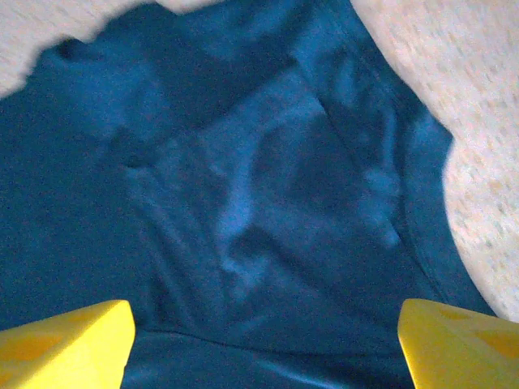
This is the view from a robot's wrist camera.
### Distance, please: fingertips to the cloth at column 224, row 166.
142 mm from the fingertips.

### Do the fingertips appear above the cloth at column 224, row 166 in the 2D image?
No.

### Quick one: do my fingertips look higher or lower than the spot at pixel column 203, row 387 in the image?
In the image, the fingertips appear higher than the spot at pixel column 203, row 387.

